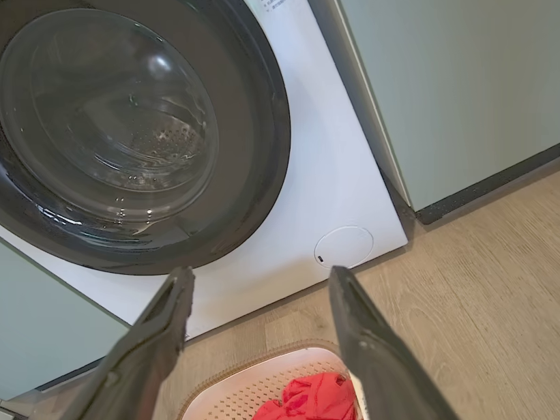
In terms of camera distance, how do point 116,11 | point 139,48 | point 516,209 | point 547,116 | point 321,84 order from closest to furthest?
point 116,11, point 139,48, point 321,84, point 547,116, point 516,209

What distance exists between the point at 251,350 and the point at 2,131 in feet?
1.92

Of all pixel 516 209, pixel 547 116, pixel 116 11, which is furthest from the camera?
pixel 516 209

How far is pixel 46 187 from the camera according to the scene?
0.51 metres

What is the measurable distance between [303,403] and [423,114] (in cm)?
47.4

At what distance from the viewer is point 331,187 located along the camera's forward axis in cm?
56.8

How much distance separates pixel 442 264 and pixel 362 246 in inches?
5.71

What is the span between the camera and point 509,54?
49.8 cm

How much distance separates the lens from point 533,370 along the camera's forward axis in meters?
0.46

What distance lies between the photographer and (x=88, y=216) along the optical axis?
543 millimetres

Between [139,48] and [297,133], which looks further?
[297,133]

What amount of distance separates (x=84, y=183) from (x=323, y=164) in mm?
386

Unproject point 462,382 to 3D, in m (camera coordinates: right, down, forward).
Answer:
(0.263, 0.248, 0.488)

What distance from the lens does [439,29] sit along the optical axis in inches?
18.32

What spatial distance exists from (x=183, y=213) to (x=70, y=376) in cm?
70.3

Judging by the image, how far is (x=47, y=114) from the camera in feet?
1.48

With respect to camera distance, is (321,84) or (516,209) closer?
(321,84)

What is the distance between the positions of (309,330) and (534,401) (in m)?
0.36

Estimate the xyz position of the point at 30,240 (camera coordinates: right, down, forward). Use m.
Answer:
(-0.411, 0.050, 0.520)

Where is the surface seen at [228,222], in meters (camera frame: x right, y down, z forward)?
(-0.085, 0.021, 0.541)

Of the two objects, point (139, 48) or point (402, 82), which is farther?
point (402, 82)

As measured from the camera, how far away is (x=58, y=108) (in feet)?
1.47

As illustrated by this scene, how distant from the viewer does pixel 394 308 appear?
61.9 cm
